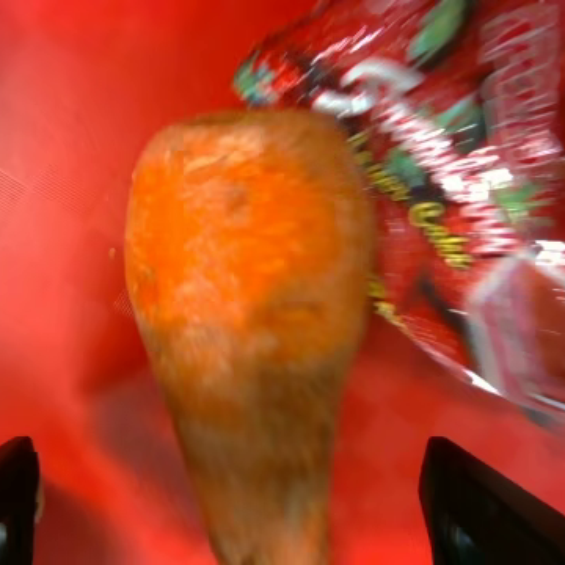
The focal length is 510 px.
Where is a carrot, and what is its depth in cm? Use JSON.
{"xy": [250, 222], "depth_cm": 6.4}
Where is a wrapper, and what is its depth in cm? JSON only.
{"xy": [524, 280], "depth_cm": 9.6}
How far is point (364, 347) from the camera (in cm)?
11.2
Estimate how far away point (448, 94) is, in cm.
8.4
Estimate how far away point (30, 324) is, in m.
0.107
